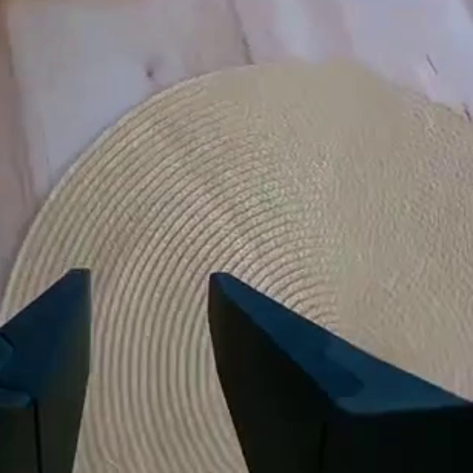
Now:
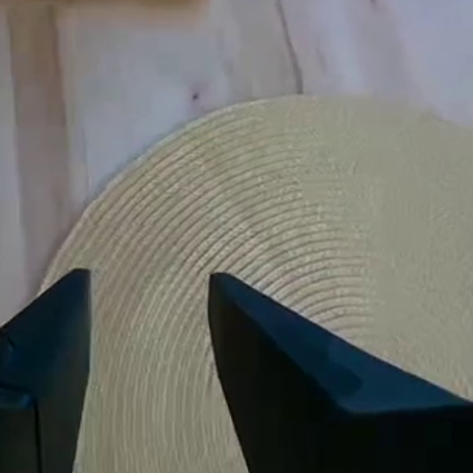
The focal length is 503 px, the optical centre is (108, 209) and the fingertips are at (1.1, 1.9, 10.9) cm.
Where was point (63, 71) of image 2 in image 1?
[14, 58]
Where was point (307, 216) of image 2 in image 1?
[266, 183]
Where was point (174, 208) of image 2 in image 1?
[138, 185]
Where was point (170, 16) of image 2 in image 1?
out of view
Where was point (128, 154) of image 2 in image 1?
[88, 135]
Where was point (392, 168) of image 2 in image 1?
[343, 131]
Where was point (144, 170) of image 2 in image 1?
[105, 149]
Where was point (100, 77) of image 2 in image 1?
[53, 61]
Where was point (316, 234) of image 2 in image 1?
[277, 200]
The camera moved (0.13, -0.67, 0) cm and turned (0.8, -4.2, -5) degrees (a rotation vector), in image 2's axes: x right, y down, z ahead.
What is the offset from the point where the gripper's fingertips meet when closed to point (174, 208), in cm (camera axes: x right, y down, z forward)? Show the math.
In image 1: (138, 185)
Lens distortion: small
Corrected for the turn = (138, 185) rotated by (-0.8, 4.2, 5) degrees = (177, 196)
Disparity in y = 196 - 208 = -12 px
Pixels from centre = 196 - 209 = -13 px
Depth = (focal length · move down - pixels from centre · move ahead) / disparity = (503 · (-0.67) - (-13) · 0) / (-12) = (-337.01 - 0) / (-12) = -337.01 / (-12) = 28.1 cm
Right of the camera = (x - centre x) · depth / focal length = (174 - 108) · 28.1 / 503 = 3.7 cm
Down from the camera = (y - centre y) · depth / focal length = (208 - 209) · 28.1 / 503 = -0.1 cm
Offset = (right, down, depth) - fingertips = (3.7, -0.1, 28.1) - (1.1, 1.9, 10.9) = (2.6, -2.0, 17.2) cm
If I closed now, would that point be between the fingertips? no
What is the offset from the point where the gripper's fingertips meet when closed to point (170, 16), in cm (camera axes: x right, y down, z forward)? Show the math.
In image 1: out of view, so can't triangulate
Depth by eye ≈ 31.9 cm
Right of the camera = (x - centre x) · depth / focal length = (170 - 108) · 31.9 / 503 = 3.9 cm
Down from the camera = (y - centre y) · depth / focal length = (16 - 209) · 31.9 / 503 = -12.2 cm
Offset = (right, down, depth) - fingertips = (3.9, -12.2, 31.9) - (1.1, 1.9, 10.9) = (2.8, -14.1, 21.0) cm
If I closed now, would that point be between the fingertips? no
